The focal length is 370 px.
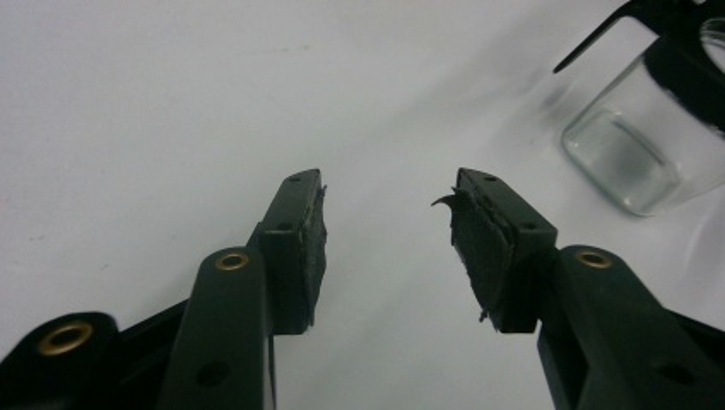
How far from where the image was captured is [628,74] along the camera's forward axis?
196 mm

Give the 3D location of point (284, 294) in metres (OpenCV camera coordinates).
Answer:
(-0.017, 0.020, 0.082)

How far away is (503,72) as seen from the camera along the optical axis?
0.263m

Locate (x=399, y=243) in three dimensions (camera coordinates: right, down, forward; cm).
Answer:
(1.9, 2.0, 19.3)

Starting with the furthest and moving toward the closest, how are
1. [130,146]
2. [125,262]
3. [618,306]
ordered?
[130,146] → [125,262] → [618,306]

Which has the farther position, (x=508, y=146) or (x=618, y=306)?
(x=508, y=146)

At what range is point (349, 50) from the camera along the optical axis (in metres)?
0.246

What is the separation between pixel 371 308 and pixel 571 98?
8.30 inches

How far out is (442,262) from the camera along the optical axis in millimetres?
192

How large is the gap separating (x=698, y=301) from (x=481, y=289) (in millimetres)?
198

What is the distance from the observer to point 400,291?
0.182 m

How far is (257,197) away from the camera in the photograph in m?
0.191

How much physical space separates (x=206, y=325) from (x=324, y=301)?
0.383 feet

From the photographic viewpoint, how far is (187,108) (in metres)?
0.206

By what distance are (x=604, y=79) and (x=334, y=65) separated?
206 millimetres

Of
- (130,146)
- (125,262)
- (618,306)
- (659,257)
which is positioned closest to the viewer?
(618,306)

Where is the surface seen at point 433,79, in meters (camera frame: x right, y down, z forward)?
(0.047, -0.084, 0.248)

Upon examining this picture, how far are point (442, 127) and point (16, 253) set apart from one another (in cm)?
22.4

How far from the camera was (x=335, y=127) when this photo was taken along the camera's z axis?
217 mm

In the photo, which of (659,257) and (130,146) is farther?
(659,257)

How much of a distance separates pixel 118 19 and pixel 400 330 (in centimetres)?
24.7

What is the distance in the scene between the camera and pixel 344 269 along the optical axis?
7.18 inches

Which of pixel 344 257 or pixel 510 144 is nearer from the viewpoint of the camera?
pixel 344 257
